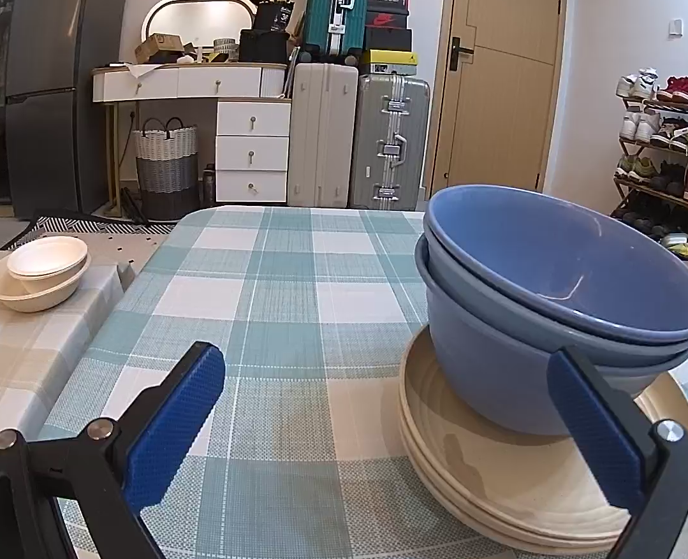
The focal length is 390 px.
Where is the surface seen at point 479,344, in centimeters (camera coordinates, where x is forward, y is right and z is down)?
(17.5, 6.3, 3.2)

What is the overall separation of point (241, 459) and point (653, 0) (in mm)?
3426

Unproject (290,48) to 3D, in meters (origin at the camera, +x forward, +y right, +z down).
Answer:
(2.110, -0.370, -1.420)

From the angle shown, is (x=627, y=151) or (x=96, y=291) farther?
(x=627, y=151)

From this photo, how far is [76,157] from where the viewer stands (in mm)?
1845

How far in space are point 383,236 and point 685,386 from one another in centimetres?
48.3

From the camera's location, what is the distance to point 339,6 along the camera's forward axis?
6.343 feet

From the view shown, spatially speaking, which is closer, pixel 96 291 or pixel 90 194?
pixel 96 291

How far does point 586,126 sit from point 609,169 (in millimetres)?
515

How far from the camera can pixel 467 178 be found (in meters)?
3.193

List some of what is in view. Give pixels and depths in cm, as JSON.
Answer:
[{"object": "blue bowls", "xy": [555, 305], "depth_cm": 14.1}]

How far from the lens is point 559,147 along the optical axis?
10.278 feet

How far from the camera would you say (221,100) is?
6.758 feet

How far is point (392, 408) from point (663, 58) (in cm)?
303.8

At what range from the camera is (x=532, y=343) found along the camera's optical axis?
0.501ft

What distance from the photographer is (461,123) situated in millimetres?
2961

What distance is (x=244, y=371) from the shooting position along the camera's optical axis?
0.303m
